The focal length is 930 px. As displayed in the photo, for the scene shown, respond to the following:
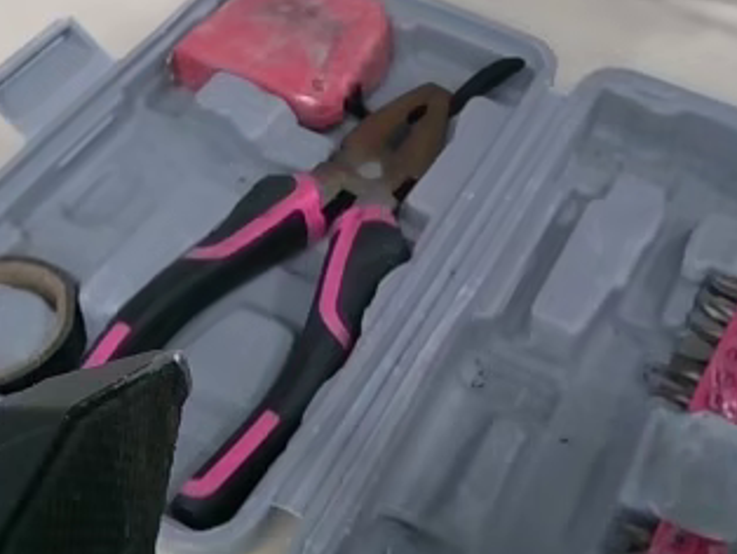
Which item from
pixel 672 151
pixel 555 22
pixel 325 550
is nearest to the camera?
pixel 325 550

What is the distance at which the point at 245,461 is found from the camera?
21.8 cm

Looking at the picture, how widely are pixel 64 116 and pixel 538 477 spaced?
172 millimetres

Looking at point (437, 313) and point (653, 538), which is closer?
point (653, 538)

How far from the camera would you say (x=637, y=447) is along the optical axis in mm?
228

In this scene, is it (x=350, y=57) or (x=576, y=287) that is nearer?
(x=576, y=287)

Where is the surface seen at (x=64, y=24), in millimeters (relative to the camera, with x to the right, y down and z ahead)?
(-91, -75, 285)

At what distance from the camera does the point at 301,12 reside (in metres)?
0.309

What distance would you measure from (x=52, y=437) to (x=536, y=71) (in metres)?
0.257

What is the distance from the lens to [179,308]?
0.809 ft

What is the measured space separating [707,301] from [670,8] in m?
0.149

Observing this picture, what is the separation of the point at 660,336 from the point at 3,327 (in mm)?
176

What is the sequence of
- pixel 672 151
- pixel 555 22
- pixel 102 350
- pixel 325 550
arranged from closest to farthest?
1. pixel 325 550
2. pixel 102 350
3. pixel 672 151
4. pixel 555 22

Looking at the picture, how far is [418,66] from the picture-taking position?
0.313 metres

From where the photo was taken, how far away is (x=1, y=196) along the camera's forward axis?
264 mm

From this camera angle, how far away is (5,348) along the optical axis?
243 mm

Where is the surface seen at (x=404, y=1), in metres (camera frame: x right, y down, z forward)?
(0.013, -0.094, 0.319)

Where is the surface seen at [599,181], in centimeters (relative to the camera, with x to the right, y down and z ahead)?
(7.0, -2.9, 27.8)

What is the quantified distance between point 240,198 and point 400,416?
0.281 feet

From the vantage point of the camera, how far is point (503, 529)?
8.62 inches

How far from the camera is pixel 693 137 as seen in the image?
0.290m

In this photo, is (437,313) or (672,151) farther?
(672,151)

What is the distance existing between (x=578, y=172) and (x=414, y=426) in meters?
0.100
